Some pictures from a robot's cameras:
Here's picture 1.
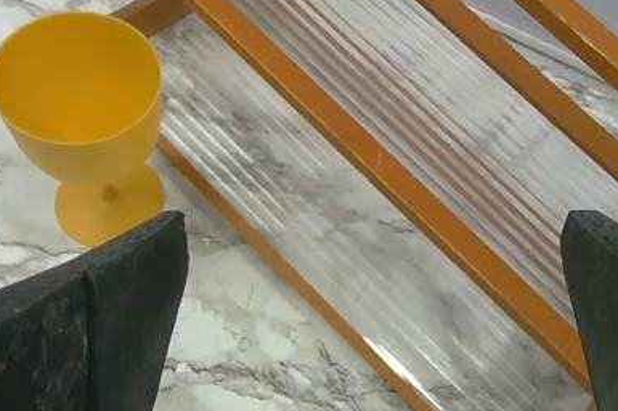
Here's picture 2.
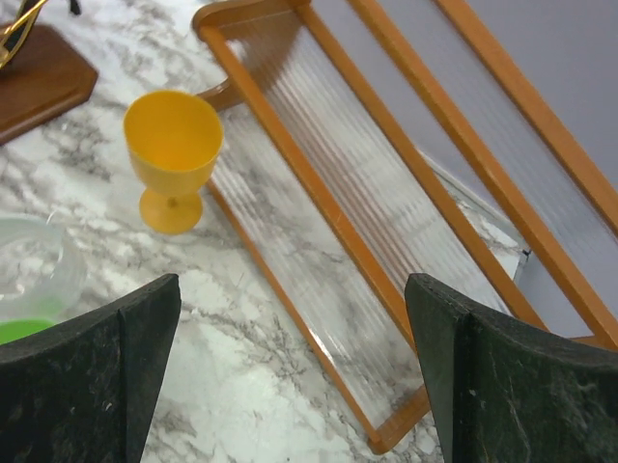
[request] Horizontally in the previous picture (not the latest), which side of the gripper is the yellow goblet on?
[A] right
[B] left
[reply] B
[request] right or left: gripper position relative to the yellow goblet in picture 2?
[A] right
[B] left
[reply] A
